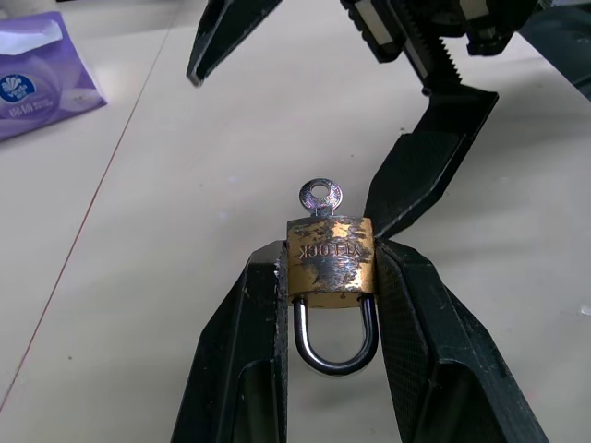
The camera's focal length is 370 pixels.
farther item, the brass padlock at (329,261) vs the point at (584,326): the point at (584,326)
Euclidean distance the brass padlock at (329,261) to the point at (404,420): 1.5 inches
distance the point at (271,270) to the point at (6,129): 13.8 inches
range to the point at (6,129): 12.2 inches
